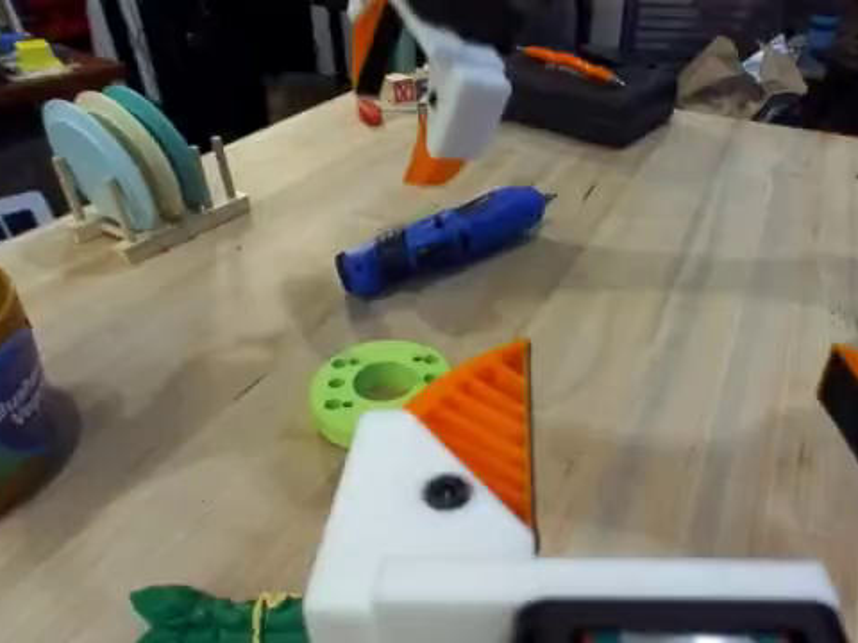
[request] Order the small dark-green vegetable at (210, 615) and the plate rack at (188, 227) by distance to the camera: which is closest?
[reply] the small dark-green vegetable
[request] open gripper how much for the blue screwdriver at (442, 242) (centimetres)?
[reply] 4.7 cm
[request] At what distance from the camera does the blue screwdriver at (442, 242) appear (centimetres)?
[reply] 52.5 cm
